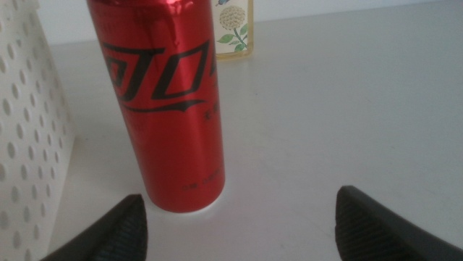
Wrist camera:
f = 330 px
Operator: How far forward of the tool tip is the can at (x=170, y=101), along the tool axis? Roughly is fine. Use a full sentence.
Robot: The can at (x=170, y=101) lies ahead of the gripper tips, along the gripper axis, by 6 cm.
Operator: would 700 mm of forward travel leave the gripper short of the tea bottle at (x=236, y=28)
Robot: nope
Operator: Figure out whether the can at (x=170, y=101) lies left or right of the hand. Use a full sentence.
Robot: Horizontally, the can at (x=170, y=101) is offset from the gripper to the left.
